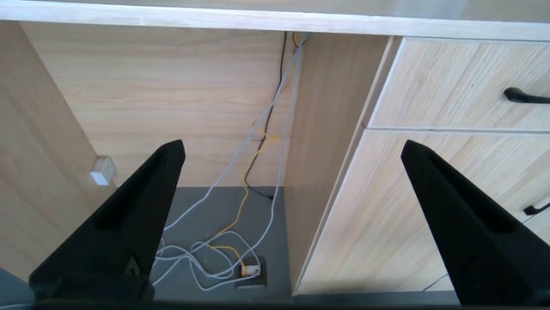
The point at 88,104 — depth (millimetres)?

927 mm.

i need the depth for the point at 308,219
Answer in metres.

About 0.747 m.

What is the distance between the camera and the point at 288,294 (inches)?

Estimated at 40.3 in.

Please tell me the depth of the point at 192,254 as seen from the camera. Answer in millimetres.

Close to 1085 mm.

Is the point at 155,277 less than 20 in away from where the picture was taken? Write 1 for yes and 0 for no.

0

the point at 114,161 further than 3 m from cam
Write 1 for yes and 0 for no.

0

